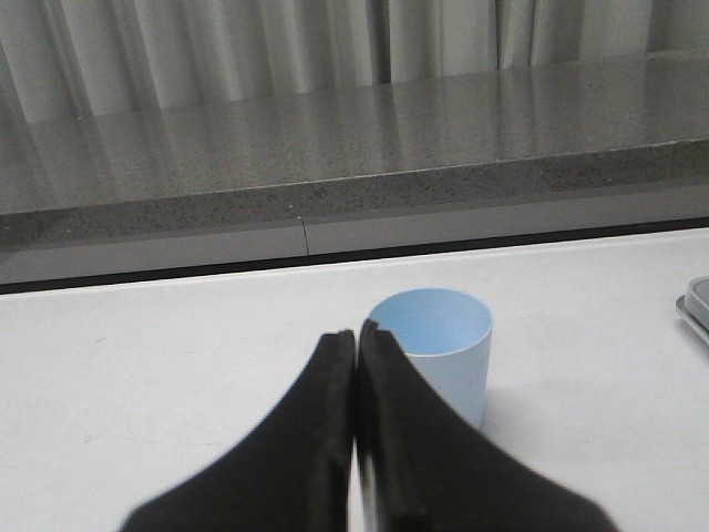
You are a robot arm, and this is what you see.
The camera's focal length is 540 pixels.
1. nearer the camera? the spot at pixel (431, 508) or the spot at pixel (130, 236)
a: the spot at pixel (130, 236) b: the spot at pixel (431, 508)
b
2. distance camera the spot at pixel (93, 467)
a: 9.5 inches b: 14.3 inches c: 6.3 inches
b
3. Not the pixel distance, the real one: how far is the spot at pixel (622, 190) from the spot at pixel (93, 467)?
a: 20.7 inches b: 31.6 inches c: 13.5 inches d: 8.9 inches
a
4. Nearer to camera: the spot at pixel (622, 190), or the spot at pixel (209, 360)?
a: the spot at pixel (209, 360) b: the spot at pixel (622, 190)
a
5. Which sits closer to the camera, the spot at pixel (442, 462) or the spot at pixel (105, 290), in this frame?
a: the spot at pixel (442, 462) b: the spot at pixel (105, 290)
a
